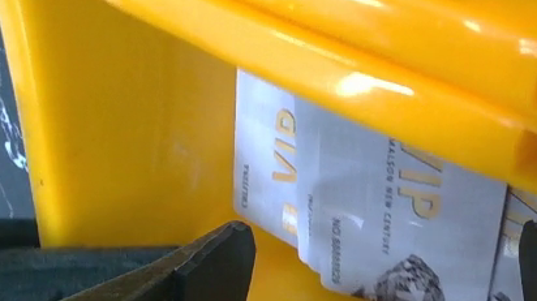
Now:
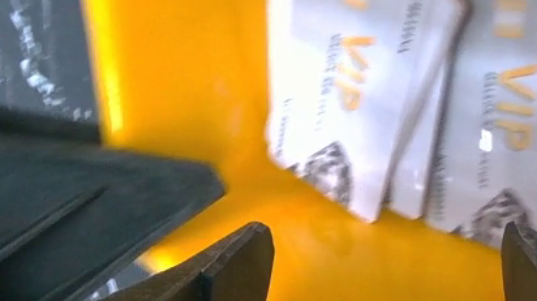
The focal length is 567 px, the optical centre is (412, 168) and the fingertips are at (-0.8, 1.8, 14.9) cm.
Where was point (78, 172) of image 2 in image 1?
[25, 284]
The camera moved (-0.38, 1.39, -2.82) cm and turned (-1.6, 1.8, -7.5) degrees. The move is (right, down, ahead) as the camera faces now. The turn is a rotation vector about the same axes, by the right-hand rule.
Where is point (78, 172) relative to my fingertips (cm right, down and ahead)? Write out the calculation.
Same point in image 1: (25, 284)
Lens distortion: small
With the camera's turn undone = (25, 284) rotated by (1.6, -1.8, 7.5) degrees = (-11, 217)
Shift in x = -11 - 78 = -89 px
Pixels from centre = -11 - 412 = -423 px
Depth = (focal length * move right - pixels from centre * move ahead) / shift = (567 * (-0.38) - (-423) * (-2.82)) / (-89) = (-215.46 - 1192.86) / (-89) = -1408.32 / (-89) = 15.8 cm
Right of the camera = (x - centre x) * depth / focal length = (78 - 412) * 15.8 / 567 = -9.3 cm
Down from the camera = (y - centre y) * depth / focal length = (172 - 168) * 15.8 / 567 = 0.1 cm
Offset = (right, down, depth) - fingertips = (-9.3, 0.1, 15.8) - (-0.8, 1.8, 14.9) = (-8.5, -1.7, 0.9) cm
Between the fingers? no
